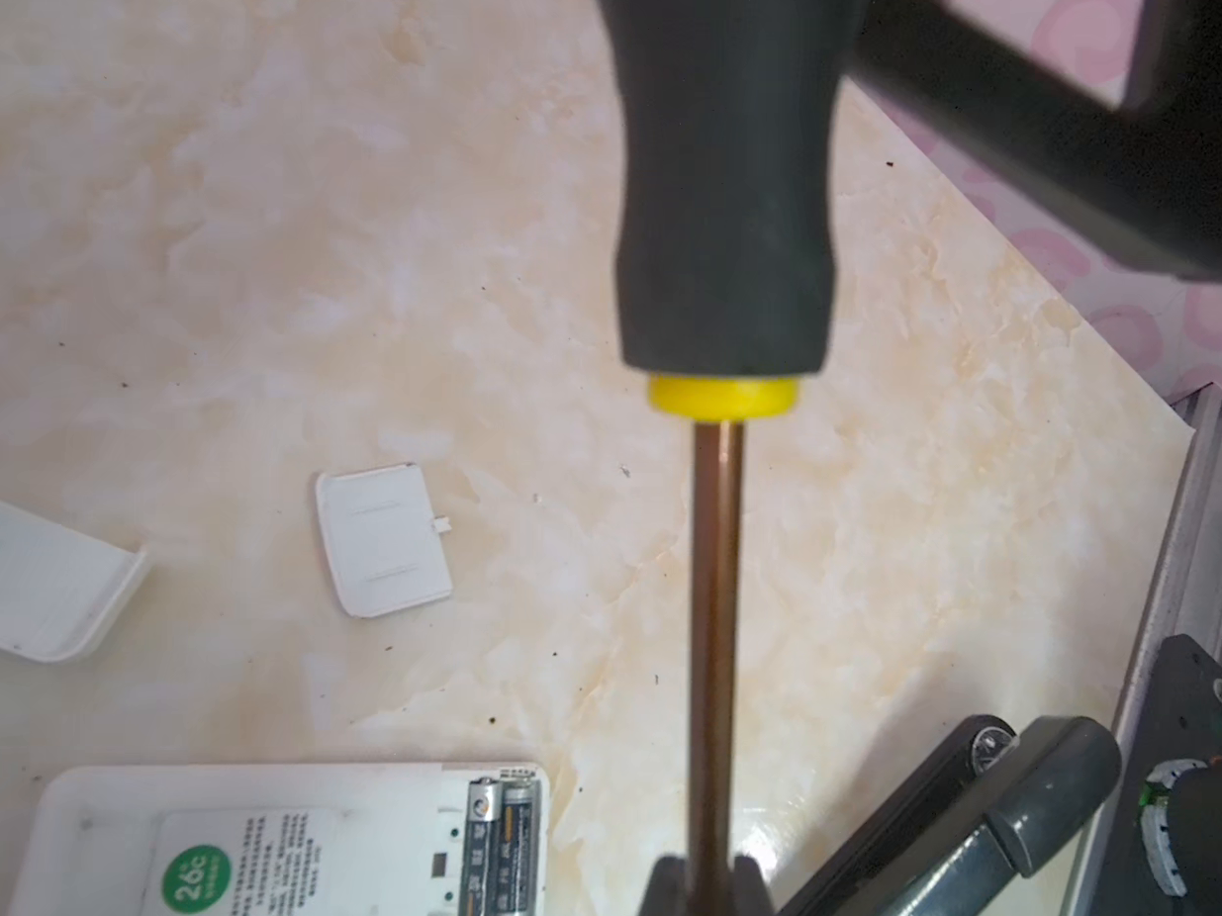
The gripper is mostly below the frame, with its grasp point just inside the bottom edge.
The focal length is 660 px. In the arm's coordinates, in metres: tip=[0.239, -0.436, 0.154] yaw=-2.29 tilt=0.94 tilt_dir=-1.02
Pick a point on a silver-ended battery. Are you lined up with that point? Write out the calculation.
Silver-ended battery: at (518, 790)
Where the gripper would land if lowered vertically: (529, 863)
Offset right in the image ≈ -0.006 m
Offset up in the image ≈ 0.020 m
Image right, in the arm's axes = (cos(yaw), sin(yaw)) = (cos(-2.29), sin(-2.29)) = (-0.659, -0.752)
Image up, in the arm's axes = (-sin(yaw), cos(yaw)) = (0.752, -0.659)
Move = offset right · image right + offset up · image up = -0.006 · (-0.659, -0.752) + 0.020 · (0.752, -0.659) = (0.019, -0.009) m
New position = tip + move = (0.239, -0.436) + (0.019, -0.009) = (0.258, -0.445) m
Length of the move = √(0.019² + (-0.009)²) = 0.021 m
Lined up (within 0.02 m)? 0.021 ≥ 0.02, so no
